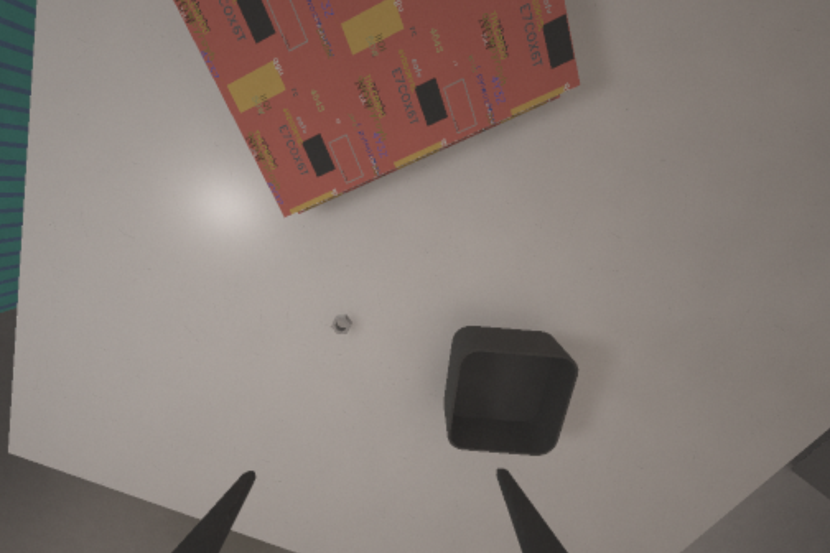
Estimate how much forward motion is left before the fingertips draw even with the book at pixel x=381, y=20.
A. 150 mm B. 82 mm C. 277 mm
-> A.
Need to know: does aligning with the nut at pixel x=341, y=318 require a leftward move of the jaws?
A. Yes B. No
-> A.
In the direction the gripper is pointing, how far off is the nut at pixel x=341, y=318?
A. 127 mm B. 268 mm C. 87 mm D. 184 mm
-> D.
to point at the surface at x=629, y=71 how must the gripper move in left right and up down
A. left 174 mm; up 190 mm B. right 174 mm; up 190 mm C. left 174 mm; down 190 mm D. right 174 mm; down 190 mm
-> B.
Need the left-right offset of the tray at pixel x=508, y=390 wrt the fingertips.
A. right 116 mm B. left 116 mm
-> A.
